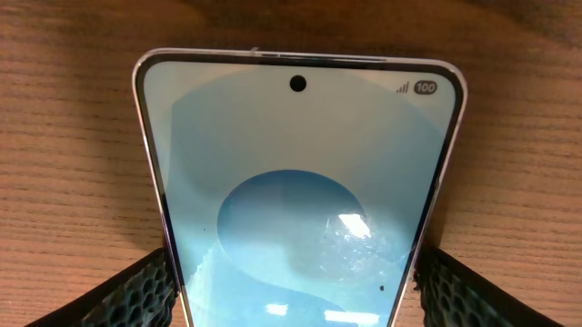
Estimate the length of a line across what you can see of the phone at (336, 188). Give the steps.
True size: about 7.4 cm
Edge pixels: (155, 188), (438, 188)
Size in pixels = 438 - 155 = 283 px
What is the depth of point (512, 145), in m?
0.075
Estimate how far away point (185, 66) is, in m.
0.064
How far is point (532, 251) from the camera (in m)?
0.093
